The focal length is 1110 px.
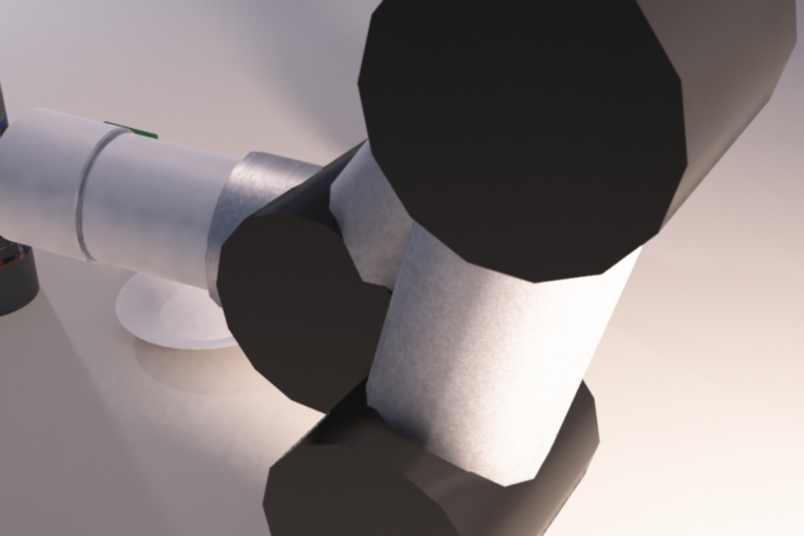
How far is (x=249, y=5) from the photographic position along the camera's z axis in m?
1.512

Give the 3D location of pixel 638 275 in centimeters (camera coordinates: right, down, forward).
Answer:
(19.4, 0.6, 91.6)

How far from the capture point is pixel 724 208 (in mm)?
1015

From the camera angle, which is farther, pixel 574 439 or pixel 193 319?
pixel 193 319

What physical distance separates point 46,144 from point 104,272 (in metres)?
0.387

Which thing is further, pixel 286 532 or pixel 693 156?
pixel 286 532

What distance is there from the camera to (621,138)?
0.986 feet

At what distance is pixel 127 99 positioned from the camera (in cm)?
122.9

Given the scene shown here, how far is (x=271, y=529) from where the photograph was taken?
467 millimetres

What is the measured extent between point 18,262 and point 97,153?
0.348 metres

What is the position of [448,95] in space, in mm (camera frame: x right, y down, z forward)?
(14, -50, 324)

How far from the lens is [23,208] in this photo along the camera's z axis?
1.775 feet

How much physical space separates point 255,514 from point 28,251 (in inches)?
12.62

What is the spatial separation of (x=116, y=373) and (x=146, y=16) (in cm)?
80.0

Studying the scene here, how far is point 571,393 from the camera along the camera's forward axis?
1.361 feet

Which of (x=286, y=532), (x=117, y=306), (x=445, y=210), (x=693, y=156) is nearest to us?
(x=693, y=156)

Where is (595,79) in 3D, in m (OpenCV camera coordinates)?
(0.051, -0.050, 0.297)

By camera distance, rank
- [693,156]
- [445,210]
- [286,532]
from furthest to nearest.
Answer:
[286,532] > [445,210] > [693,156]

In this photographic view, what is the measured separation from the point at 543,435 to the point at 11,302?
56.3cm

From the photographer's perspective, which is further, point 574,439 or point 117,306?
point 117,306

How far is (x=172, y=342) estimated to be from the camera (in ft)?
2.643

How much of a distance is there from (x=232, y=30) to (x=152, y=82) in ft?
0.626

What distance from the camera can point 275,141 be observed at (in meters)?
1.135
